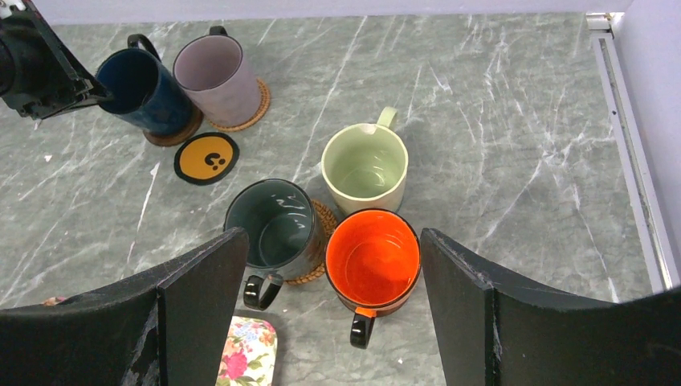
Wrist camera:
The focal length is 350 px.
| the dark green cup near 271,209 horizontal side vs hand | left |
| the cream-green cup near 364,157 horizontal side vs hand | right |
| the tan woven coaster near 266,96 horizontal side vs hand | left |
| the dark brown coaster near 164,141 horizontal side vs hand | left |
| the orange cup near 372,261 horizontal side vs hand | right |
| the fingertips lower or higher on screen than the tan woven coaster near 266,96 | lower |
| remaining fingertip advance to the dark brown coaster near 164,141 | 28.9 cm |
